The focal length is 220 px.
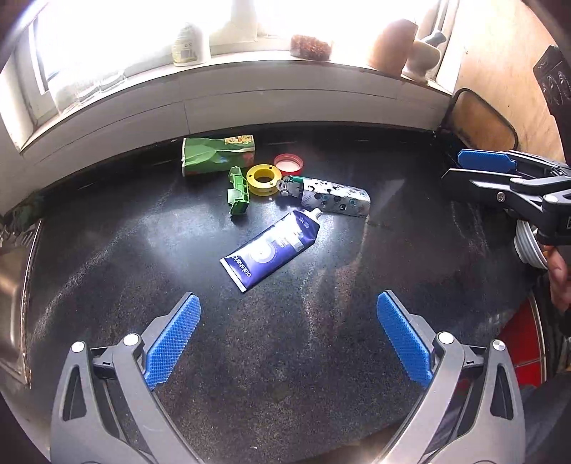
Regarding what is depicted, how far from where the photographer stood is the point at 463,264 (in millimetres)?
302

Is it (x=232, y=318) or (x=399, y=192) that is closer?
(x=232, y=318)

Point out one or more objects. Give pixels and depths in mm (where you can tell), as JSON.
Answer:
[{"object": "red lid", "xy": [288, 163], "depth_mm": 372}, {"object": "blue toothpaste tube", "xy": [271, 252], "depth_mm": 280}, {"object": "crumpled green carton", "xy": [218, 155], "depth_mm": 333}, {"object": "yellow ring", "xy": [263, 178]}, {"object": "silver spotted tube", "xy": [330, 202], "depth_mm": 325}, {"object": "wooden board", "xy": [478, 120]}]

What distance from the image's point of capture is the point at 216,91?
30.6 cm

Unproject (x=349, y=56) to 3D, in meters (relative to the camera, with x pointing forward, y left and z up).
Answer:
(0.353, -0.138, 0.384)

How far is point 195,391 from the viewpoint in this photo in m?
0.18

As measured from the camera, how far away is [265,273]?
0.876 ft

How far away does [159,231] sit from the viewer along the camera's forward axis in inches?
11.46

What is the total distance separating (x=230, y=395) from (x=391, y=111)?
59.9 cm

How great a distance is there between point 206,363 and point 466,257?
1.498ft

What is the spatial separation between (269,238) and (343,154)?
0.824ft

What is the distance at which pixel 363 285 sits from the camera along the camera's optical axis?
274mm

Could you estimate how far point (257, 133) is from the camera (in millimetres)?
387

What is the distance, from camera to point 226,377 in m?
0.20

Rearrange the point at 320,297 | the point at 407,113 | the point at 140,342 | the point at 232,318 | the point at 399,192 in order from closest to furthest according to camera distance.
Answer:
the point at 140,342 → the point at 232,318 → the point at 320,297 → the point at 399,192 → the point at 407,113

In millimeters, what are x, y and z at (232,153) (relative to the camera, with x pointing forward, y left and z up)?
(340, 88, 129)

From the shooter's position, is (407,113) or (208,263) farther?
(407,113)

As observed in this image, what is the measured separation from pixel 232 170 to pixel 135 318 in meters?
0.26
